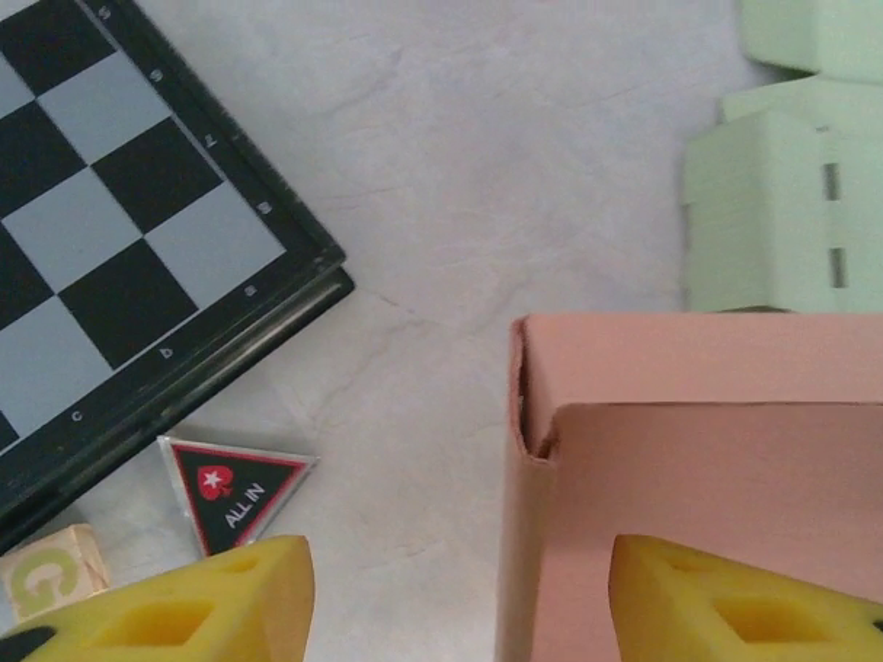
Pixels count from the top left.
is the gripper right of the wooden letter block at (51, 569)
(A) No (B) Yes

(B)

What vertical offset, in the gripper frame, lies between the wooden letter block at (51, 569) and the gripper's approach axis?
(A) down: 10cm (B) up: 10cm

(A)

What forward advance puts the fingertips level with the wooden letter block at (51, 569)?
(A) 10cm (B) 5cm (C) 18cm

(A)

